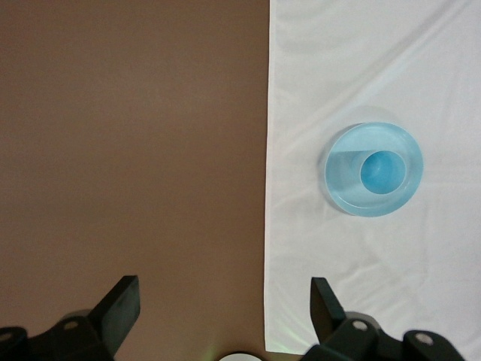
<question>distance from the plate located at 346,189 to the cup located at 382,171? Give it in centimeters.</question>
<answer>About 7.3 cm.</answer>
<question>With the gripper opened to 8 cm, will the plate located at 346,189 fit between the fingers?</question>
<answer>No.</answer>
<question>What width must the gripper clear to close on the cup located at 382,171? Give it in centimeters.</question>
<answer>8.0 cm</answer>
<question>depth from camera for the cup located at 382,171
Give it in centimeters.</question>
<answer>53.4 cm from the camera.</answer>
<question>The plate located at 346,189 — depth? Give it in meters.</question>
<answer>0.571 m.</answer>
